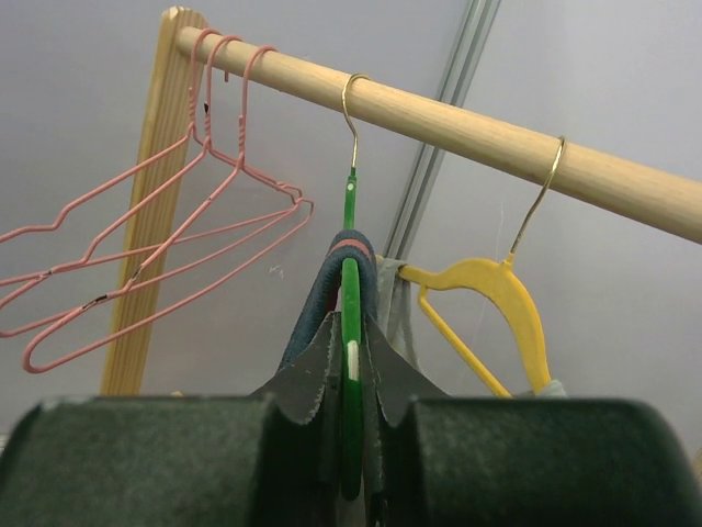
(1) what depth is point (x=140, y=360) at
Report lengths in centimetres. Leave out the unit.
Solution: 54.9
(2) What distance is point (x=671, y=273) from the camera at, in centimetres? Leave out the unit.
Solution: 35.5
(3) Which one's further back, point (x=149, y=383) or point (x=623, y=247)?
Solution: point (x=149, y=383)
